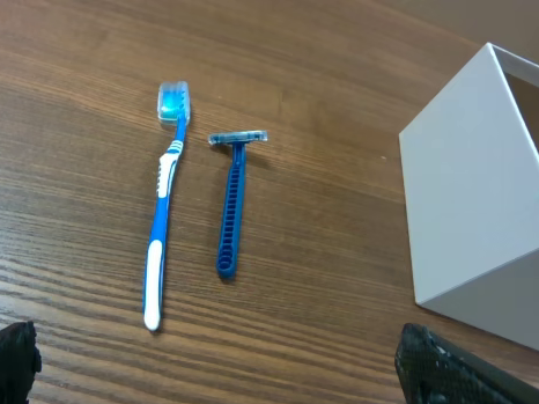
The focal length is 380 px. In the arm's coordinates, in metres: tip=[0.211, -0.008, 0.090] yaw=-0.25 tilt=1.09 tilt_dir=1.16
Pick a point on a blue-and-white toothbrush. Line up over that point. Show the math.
Blue-and-white toothbrush: at (174, 103)
Going straight down, the gripper lands at: (152, 401)
Error right in the image ≈ -0.007 m, after correcting for the viewing angle (in raw pixels, the point is right of the landing spot)
Error up in the image ≈ 0.198 m
Image right, in the arm's axes = (cos(yaw), sin(yaw)) = (cos(-0.25), sin(-0.25)) = (0.969, -0.247)
Image up, in the arm's axes = (-sin(yaw), cos(yaw)) = (0.247, 0.969)
Move = error right × image right + error up × image up = -0.007 × (0.969, -0.247) + 0.198 × (0.247, 0.969) = (0.042, 0.194) m
Target = tip + move = (0.211, -0.008) + (0.042, 0.194) = (0.253, 0.186) m
Distance to move = √(0.042² + 0.194²) = 0.198 m
Lined up already (within 0.02 m)? 0.198 ≥ 0.02, so no
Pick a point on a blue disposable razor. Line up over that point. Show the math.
Blue disposable razor: at (237, 139)
Going straight down, the gripper lands at: (152, 401)
Error right in the image ≈ 0.041 m
Error up in the image ≈ 0.174 m
Image right, in the arm's axes = (cos(yaw), sin(yaw)) = (cos(-0.25), sin(-0.25)) = (0.969, -0.247)
Image up, in the arm's axes = (-sin(yaw), cos(yaw)) = (0.247, 0.969)
Move = error right × image right + error up × image up = 0.041 × (0.969, -0.247) + 0.174 × (0.247, 0.969) = (0.083, 0.158) m
Target = tip + move = (0.211, -0.008) + (0.083, 0.158) = (0.294, 0.150) m
Distance to move = √(0.083² + 0.158²) = 0.178 m
Lined up already (within 0.02 m)? 0.178 ≥ 0.02, so no
